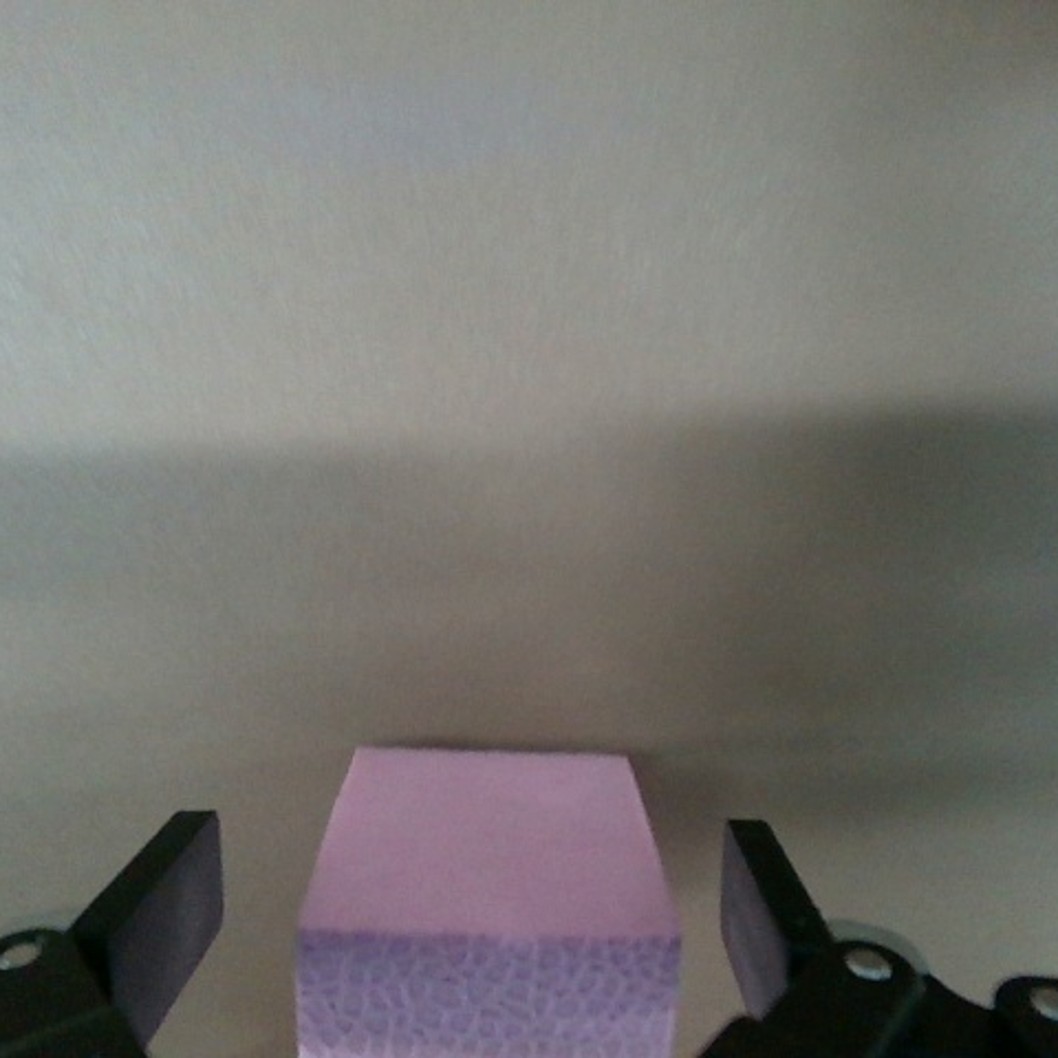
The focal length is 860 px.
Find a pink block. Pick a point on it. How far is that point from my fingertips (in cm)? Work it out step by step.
Where the fingertips would meet: pixel (473, 861), depth ≈ 16.4 cm
Pink block: pixel (486, 893), depth ≈ 13.1 cm
Forward = object depth - fingertip depth = 13.1 - 16.4 = -3.3 cm
Right of the fingertips ≈ 0.4 cm
Down from the fingertips ≈ -0.7 cm
Distance = √(forward² + right² + down²) = √((-3.3)² + 0.4² + (-0.7)²) = 3.4 cm
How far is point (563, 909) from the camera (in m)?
0.129
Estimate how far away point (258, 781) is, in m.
0.183
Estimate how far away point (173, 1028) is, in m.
0.197
